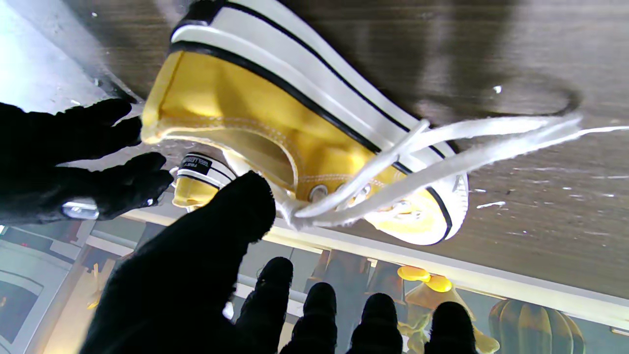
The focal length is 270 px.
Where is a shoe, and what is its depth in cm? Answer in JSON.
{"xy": [258, 95], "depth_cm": 11.6}
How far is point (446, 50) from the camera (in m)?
0.114
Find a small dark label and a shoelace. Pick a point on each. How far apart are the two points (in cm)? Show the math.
Small dark label: at (195, 162), depth ≈ 33.5 cm
Shoelace: at (533, 132), depth ≈ 13.6 cm
Gap in the image plane ≈ 25.4 cm
Depth gap = 33.5 − 13.6 = 19.9 cm
Straight-line distance = √(gap in the image plane² + depth gap²) = √(25.4² + 19.9²) = 32.3 cm
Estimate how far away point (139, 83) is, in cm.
23.9
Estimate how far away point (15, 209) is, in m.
0.163
